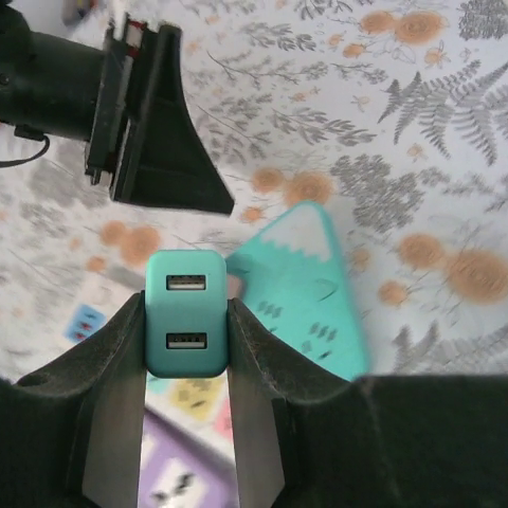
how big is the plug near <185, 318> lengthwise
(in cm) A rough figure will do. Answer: 4cm
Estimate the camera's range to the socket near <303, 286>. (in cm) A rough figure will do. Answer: 30cm
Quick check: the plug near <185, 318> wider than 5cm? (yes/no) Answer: no
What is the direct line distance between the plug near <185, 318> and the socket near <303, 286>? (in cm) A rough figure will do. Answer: 19cm
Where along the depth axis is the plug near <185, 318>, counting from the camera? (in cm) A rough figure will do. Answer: 13cm
